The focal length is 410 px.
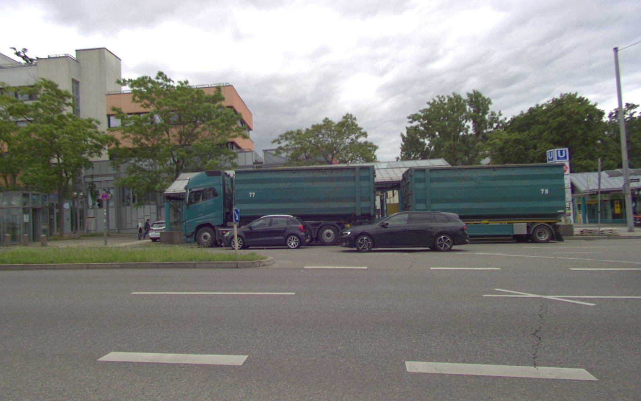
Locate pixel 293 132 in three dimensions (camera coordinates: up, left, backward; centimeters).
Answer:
(569, 238, -3509)

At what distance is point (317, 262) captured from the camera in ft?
35.2

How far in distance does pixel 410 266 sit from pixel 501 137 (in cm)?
5564

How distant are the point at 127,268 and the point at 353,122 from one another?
27.1 metres

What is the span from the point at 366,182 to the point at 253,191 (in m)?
5.68

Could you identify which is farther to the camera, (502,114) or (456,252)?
(502,114)

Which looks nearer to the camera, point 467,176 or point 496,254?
point 496,254

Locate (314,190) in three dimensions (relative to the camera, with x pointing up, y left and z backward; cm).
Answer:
(49, 34, -2015)

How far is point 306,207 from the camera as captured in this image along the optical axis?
793 inches

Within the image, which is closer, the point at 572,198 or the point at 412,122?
the point at 572,198

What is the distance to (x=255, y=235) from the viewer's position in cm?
1744

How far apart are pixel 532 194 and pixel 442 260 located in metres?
10.8

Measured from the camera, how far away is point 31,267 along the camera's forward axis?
10.7 m

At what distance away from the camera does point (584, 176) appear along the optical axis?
1963cm

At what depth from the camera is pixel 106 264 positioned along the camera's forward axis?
10.5m

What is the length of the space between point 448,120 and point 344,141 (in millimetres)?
39635

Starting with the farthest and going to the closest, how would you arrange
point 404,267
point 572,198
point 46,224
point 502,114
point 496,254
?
point 502,114 → point 46,224 → point 572,198 → point 496,254 → point 404,267

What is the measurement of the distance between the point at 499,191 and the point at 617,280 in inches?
485

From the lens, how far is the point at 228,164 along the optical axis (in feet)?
133

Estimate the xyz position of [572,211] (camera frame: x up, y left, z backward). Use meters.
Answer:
(-0.47, -11.58, -19.52)

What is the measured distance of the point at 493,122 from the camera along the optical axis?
6335 centimetres

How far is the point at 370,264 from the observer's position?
10.4m

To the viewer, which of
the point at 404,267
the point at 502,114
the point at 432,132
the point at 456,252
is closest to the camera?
the point at 404,267
